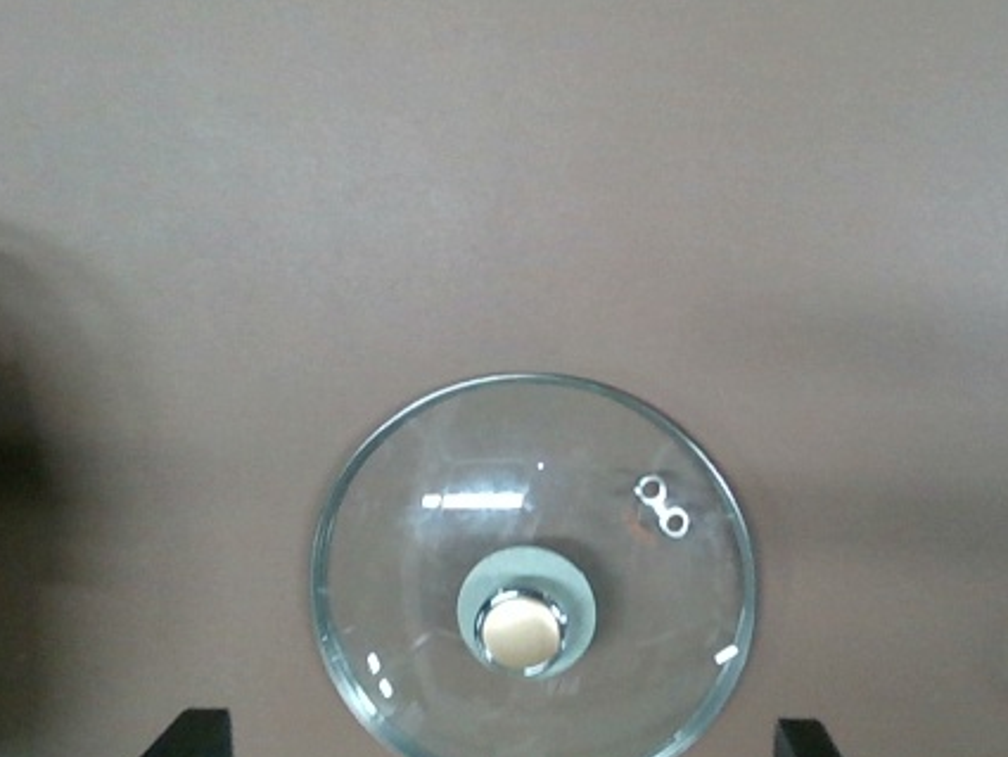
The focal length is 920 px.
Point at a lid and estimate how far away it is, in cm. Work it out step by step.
Location: (537, 570)
Edges: (314, 587), (755, 587)
Span in the image = 755 - 314 = 441 px
Actual span ~ 23.9 cm
Depth = focal length * actual span / span in the image = 920 * 23.9 / 441 = 49.9 cm
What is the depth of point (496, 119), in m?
0.459
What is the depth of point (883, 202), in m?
0.456
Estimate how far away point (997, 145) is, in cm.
44.9
